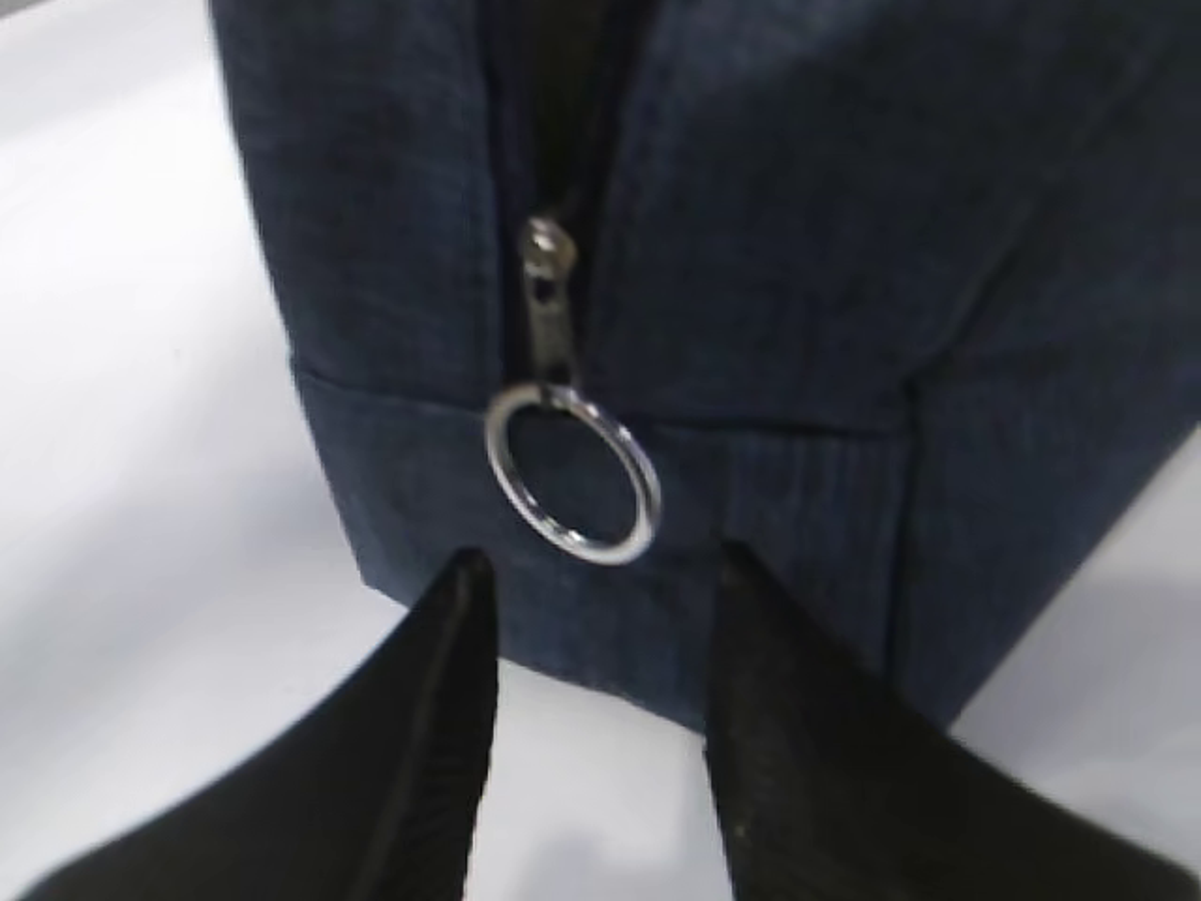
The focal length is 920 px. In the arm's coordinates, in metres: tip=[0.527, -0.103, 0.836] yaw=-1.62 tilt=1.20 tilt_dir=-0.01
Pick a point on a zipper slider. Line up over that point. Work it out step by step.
Zipper slider: at (547, 301)
Going straight down, the gripper lands at: (626, 824)
Error right in the image ~ -0.003 m
Error up in the image ~ 0.028 m
Image right, in the arm's axes = (cos(yaw), sin(yaw)) = (cos(-1.62), sin(-1.62)) = (-0.049, -0.999)
Image up, in the arm's axes = (-sin(yaw), cos(yaw)) = (0.999, -0.049)
Move = error right * image right + error up * image up = -0.003 * (-0.049, -0.999) + 0.028 * (0.999, -0.049) = (0.028, 0.002) m
New position = tip + move = (0.527, -0.103) + (0.028, 0.002) = (0.555, -0.101) m
Distance to move = sqrt(0.028**2 + 0.002**2) = 0.028 m
Lined up already (within 0.02 m)? 0.028 >= 0.02, so no
